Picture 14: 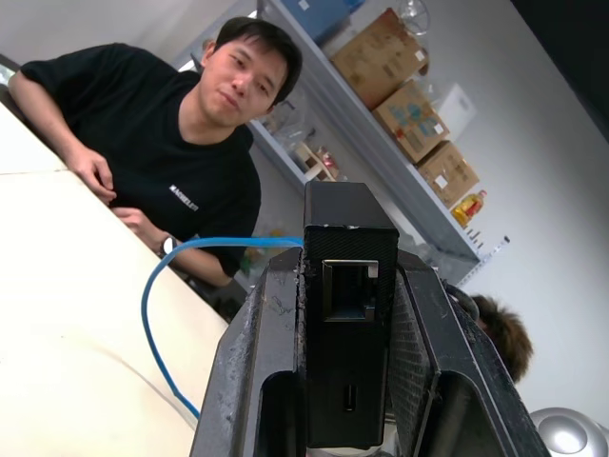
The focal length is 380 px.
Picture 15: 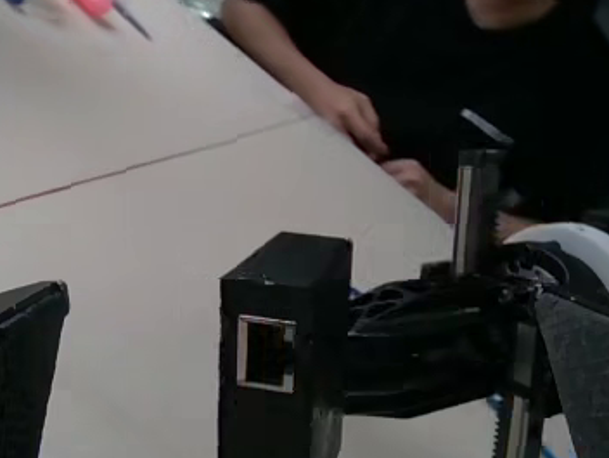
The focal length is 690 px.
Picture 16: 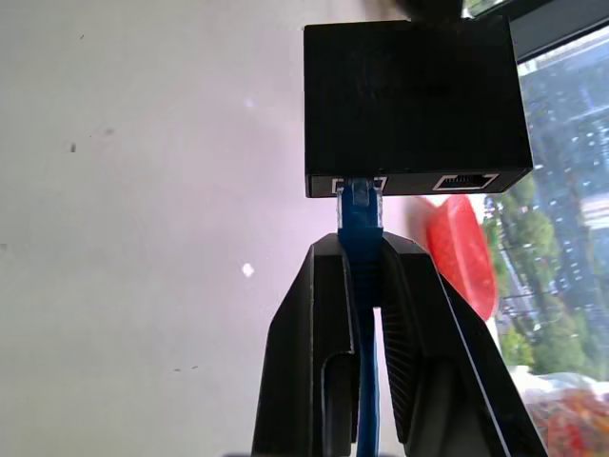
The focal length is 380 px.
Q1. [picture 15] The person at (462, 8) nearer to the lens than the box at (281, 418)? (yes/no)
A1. no

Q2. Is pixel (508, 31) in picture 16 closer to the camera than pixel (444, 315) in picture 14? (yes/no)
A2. no

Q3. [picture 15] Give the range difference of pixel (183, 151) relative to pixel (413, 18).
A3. approximately -0.452 metres

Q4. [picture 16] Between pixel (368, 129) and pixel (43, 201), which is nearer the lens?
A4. pixel (368, 129)

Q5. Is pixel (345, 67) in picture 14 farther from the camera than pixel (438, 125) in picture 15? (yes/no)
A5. yes

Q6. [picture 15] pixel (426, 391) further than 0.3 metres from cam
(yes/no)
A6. no

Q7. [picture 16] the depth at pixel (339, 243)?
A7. approximately 0.092 metres

